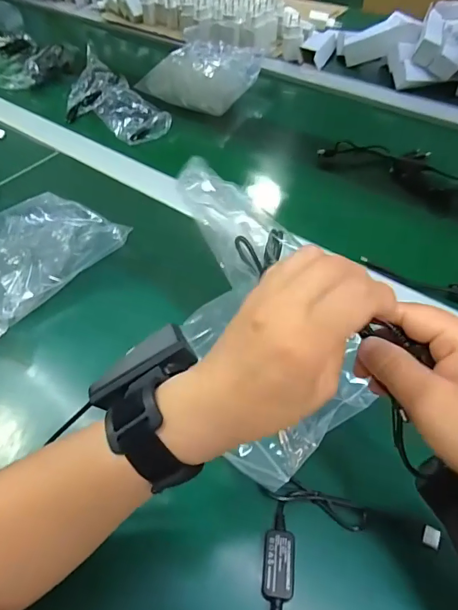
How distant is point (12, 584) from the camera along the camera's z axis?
0.228m

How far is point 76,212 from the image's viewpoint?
1.842 feet

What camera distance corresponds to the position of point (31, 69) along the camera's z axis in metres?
0.828

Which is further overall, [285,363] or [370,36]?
[370,36]

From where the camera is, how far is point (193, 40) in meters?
0.843

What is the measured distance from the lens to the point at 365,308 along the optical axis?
0.594 ft

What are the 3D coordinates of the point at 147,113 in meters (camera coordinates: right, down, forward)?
(-0.145, -0.340, 0.732)

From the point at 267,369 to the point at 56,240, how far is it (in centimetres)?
41.1

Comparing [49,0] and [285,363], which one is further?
[49,0]

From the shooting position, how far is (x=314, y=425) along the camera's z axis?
13.32 inches

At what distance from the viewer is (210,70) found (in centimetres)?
76.4

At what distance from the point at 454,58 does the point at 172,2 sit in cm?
64.4

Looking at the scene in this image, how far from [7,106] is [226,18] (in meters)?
0.491

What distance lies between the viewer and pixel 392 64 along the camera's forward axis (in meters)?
0.786

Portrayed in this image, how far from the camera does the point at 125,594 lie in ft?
0.991

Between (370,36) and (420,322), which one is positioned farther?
(370,36)

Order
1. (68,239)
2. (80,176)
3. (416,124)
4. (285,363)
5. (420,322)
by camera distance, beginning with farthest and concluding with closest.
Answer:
(416,124) > (80,176) > (68,239) > (420,322) > (285,363)

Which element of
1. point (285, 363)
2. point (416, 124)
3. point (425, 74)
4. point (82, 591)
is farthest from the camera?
point (416, 124)

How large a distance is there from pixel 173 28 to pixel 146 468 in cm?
110.3

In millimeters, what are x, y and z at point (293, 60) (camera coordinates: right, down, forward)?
(135, -512, 864)

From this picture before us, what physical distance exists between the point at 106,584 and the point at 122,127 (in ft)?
2.208

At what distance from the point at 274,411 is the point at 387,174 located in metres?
0.548

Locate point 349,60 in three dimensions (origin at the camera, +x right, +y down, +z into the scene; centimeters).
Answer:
(24.8, -50.5, 85.0)
